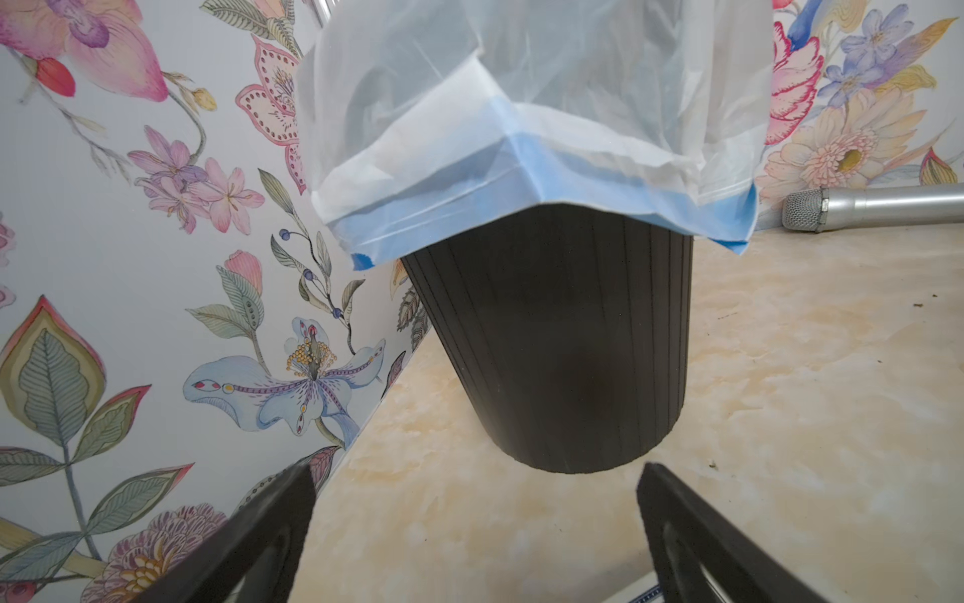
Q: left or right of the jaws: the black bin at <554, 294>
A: Right
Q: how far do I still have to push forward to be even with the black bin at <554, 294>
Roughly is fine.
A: 8 centimeters
